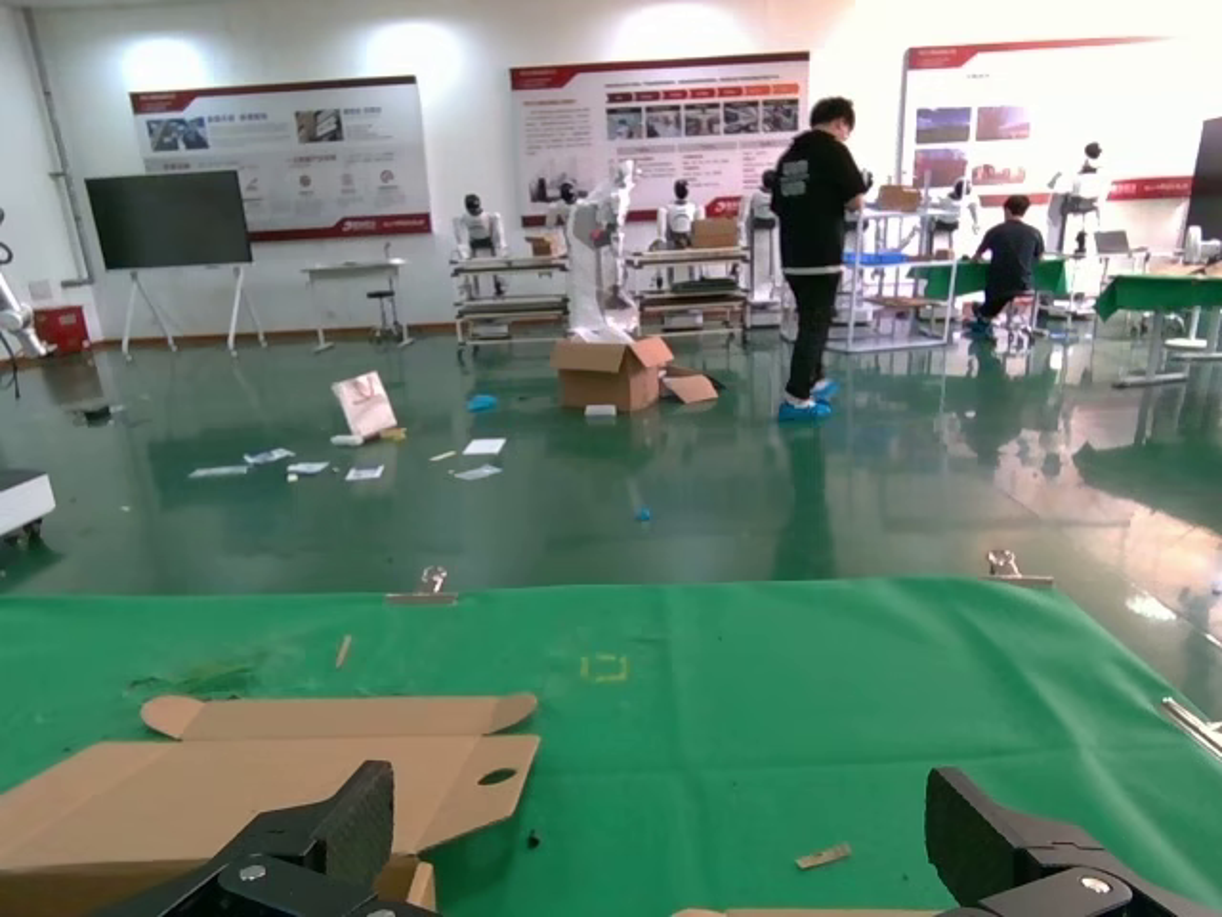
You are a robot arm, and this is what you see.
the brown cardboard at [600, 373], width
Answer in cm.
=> About 34.8 centimetres across.
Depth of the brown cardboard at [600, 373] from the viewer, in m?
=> Close to 4.390 metres.
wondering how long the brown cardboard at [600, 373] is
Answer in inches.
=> Around 22.9 inches long.
